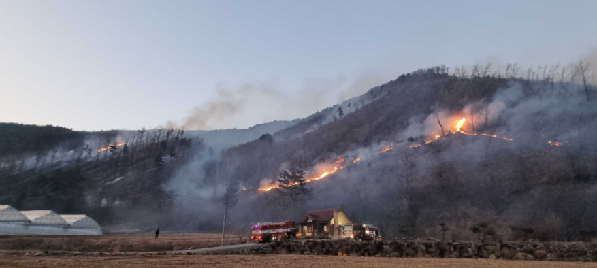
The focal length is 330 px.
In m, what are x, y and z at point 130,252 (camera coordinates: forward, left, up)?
(35.20, 18.48, -12.97)

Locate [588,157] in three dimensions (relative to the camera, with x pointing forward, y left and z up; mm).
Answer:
(80885, -69086, -5625)

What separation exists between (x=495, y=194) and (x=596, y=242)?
41.2 meters

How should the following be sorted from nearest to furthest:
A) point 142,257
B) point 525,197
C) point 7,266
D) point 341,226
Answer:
point 7,266 → point 142,257 → point 341,226 → point 525,197

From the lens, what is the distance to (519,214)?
6489 cm

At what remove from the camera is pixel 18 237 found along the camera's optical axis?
46413mm

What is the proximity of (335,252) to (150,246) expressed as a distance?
73.6 feet

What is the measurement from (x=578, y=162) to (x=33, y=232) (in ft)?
413

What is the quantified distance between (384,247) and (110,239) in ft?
123

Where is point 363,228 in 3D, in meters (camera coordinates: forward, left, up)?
(50.14, -9.73, -14.33)

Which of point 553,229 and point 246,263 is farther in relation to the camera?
point 553,229

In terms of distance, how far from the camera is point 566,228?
5786 centimetres

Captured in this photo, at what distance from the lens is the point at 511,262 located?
28907mm

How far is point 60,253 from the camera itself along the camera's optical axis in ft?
103

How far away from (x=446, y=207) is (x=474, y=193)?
851 centimetres

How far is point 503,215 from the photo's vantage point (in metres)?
66.2

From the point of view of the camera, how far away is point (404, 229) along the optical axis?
67.1 metres

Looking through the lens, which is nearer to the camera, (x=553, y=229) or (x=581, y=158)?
(x=553, y=229)

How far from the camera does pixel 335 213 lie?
71.1 m

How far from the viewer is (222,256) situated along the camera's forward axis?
3133 cm

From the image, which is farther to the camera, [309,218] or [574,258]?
[309,218]

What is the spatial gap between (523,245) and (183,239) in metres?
41.1

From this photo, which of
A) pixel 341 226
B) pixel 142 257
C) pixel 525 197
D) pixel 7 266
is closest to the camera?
pixel 7 266
